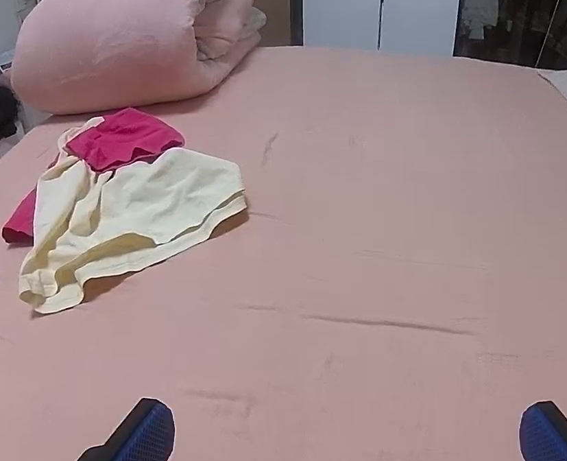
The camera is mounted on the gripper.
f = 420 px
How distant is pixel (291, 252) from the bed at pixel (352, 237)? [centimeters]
I get 8.5 centimeters.
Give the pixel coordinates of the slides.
I'd need a view that shows the slides, and this one doesn't.
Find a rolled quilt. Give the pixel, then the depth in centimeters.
(132, 24), 81.7 centimeters
